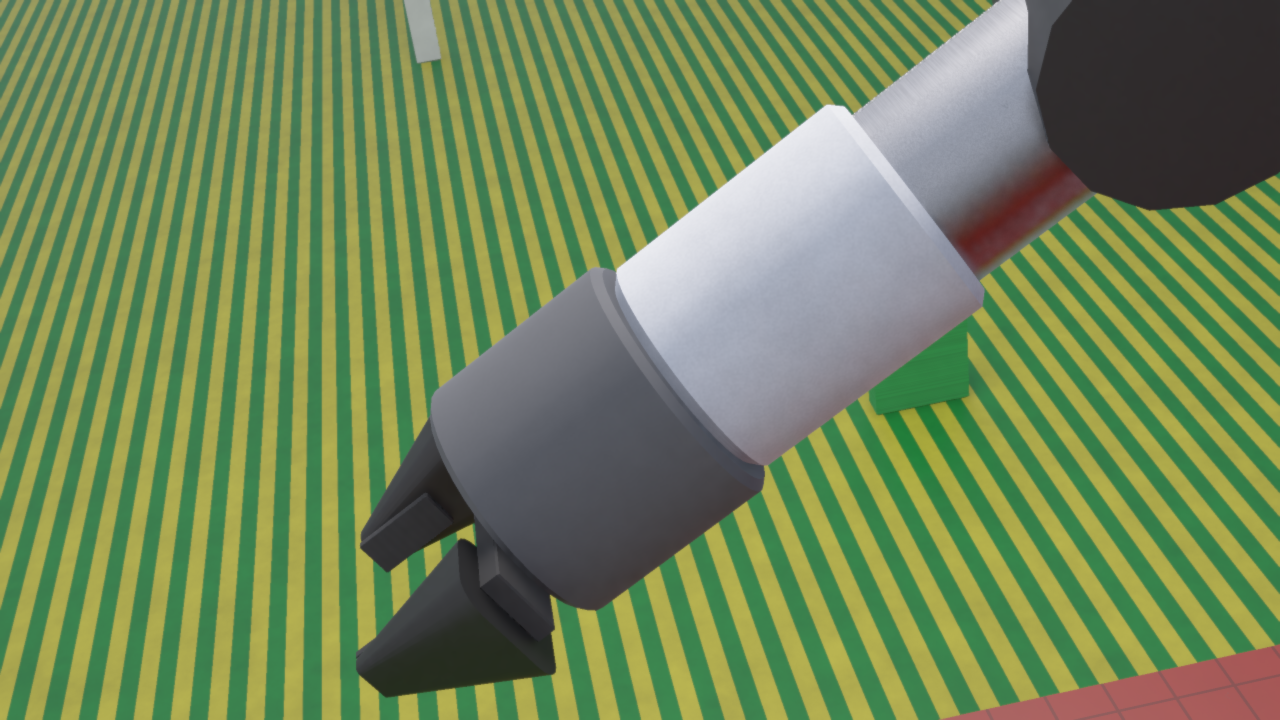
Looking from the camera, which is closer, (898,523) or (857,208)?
(857,208)

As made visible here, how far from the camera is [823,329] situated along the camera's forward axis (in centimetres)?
37.8

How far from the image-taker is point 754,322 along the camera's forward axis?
0.378m

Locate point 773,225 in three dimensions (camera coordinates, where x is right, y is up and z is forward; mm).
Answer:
(31, 31, 379)

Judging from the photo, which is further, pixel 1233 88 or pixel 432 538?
pixel 432 538

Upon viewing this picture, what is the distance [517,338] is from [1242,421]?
175.4cm

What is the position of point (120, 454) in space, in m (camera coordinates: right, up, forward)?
(-0.719, -0.131, 2.249)

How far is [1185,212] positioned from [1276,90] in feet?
7.199

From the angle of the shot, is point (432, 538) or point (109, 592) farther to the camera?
point (109, 592)

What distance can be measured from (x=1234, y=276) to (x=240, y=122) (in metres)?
1.934

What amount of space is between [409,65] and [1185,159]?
3.142 m

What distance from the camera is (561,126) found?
3021mm

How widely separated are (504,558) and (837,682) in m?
1.353

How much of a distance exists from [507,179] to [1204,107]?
253.1cm

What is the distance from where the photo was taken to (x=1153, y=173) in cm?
37.0

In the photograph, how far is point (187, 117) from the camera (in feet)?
10.858

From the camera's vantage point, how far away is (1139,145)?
0.367 metres

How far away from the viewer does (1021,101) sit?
370mm

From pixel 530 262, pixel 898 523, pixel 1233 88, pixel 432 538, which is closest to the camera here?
pixel 1233 88

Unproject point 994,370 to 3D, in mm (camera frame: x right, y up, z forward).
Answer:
(468, -14, 2145)

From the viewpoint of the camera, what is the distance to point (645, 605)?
1.834 m

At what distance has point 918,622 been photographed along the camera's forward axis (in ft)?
5.746

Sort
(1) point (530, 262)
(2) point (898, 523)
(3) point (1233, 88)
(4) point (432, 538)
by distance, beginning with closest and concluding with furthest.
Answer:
1. (3) point (1233, 88)
2. (4) point (432, 538)
3. (2) point (898, 523)
4. (1) point (530, 262)
